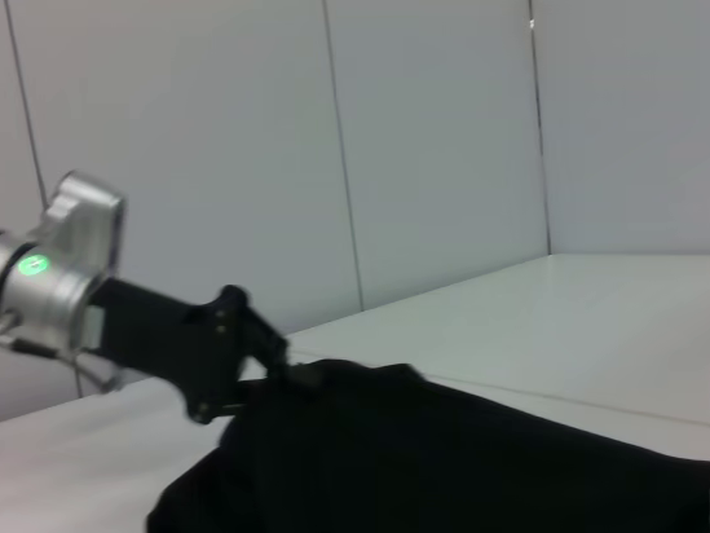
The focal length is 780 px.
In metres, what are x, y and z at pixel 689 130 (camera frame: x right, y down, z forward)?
(0.463, -0.189, 1.102)

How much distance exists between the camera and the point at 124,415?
0.73 m

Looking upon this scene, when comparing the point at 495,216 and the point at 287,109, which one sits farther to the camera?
the point at 495,216

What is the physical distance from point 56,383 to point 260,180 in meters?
0.33

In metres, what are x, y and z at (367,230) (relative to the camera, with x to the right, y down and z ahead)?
(0.018, -0.049, 1.077)

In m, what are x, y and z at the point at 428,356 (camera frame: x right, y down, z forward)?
(0.075, 0.091, 0.795)

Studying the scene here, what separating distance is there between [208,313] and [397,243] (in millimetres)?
657

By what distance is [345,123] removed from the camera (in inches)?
41.02

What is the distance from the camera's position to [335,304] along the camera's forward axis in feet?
3.45

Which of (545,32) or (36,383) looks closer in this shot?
(36,383)

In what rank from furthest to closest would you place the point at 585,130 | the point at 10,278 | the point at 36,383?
the point at 585,130
the point at 36,383
the point at 10,278

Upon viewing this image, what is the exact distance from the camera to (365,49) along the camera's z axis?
1.05 meters

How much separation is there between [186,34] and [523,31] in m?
0.58

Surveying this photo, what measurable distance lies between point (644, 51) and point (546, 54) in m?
0.16

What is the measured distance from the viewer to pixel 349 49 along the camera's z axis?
103.9 centimetres

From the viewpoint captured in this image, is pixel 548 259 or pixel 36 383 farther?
pixel 548 259

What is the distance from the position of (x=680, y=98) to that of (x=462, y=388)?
25.63 inches

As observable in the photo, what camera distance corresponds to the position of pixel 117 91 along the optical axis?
2.798 ft

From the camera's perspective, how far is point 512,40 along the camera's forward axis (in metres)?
1.23

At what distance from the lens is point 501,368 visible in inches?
28.32

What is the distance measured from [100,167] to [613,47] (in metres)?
0.75

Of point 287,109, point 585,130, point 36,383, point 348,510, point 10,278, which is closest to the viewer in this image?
point 348,510

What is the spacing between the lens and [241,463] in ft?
1.47
